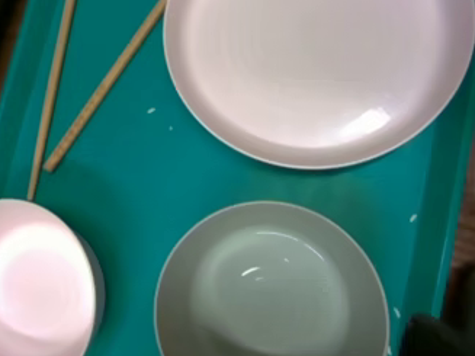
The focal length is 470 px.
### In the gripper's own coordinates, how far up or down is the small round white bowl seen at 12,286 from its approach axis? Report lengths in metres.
Down: 0.135 metres.

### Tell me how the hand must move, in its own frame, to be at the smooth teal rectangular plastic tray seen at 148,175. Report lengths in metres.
Left: 0.017 metres, down: 0.068 metres and forward: 0.215 metres.

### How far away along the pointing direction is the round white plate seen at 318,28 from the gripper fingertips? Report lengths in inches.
9.5 inches.

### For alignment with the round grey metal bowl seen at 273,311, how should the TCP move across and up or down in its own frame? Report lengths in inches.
Right: 2.4 inches and down: 5.0 inches.

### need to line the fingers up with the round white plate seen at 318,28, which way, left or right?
Right.

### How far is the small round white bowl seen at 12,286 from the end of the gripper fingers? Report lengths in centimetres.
25.0 centimetres.

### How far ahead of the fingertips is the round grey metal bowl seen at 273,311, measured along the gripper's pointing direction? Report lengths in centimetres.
14.9 centimetres.

